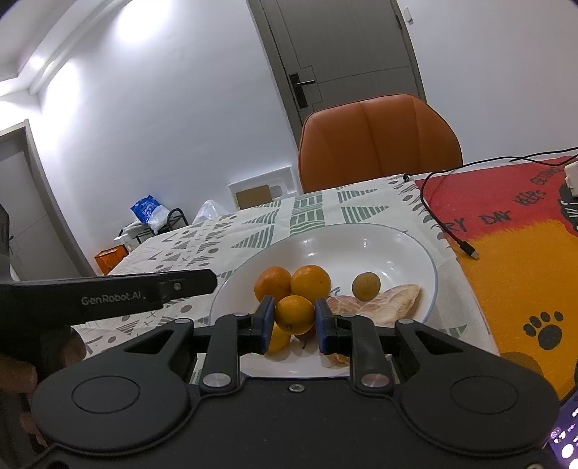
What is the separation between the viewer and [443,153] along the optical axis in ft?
2.152

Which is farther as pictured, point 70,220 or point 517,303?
point 70,220

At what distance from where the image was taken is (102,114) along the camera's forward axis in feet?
5.370

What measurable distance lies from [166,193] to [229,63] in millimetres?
1098

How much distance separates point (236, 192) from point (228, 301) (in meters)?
1.655

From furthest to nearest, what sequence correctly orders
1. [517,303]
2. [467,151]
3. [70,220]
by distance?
[70,220], [467,151], [517,303]

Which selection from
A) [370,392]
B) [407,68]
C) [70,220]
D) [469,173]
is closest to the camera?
[370,392]

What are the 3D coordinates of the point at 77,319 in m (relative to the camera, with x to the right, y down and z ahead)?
(-0.102, 0.038, 0.090)

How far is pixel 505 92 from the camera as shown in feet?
2.043

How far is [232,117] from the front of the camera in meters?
1.626

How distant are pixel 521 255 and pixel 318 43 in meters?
1.653

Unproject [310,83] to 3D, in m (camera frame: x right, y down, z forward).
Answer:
(0.082, -0.957, 1.471)

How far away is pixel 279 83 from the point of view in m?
1.489

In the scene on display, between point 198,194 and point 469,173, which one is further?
point 198,194

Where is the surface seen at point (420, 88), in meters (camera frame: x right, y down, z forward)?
(0.780, -0.945, 1.385)

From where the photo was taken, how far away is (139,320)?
0.330 metres

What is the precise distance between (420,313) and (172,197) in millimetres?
2111

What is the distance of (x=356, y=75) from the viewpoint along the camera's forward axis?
1.411 m

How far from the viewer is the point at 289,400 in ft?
0.166

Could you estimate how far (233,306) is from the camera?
261mm

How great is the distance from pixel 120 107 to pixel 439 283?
91.83 inches

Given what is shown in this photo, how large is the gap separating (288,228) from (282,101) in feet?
4.587

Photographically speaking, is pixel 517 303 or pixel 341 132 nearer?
pixel 517 303
